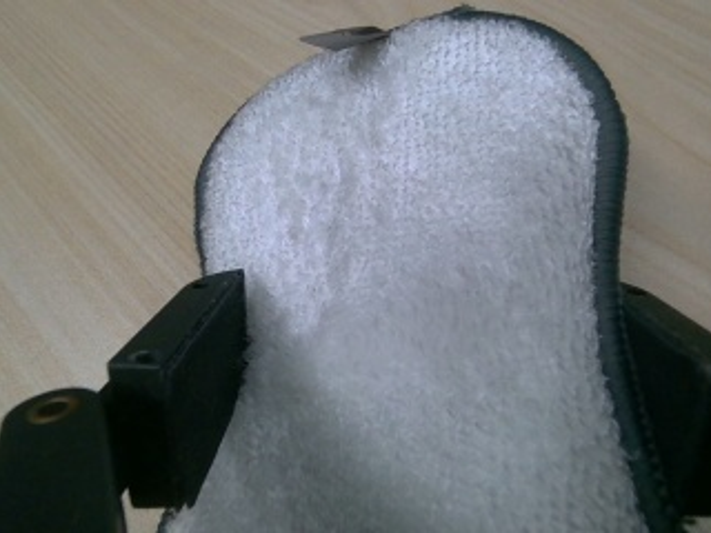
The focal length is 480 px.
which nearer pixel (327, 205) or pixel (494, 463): Pixel (494, 463).
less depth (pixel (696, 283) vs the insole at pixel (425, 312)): The insole at pixel (425, 312).
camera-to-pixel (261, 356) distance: 9.1 centimeters.
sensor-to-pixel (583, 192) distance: 8.3 centimeters.
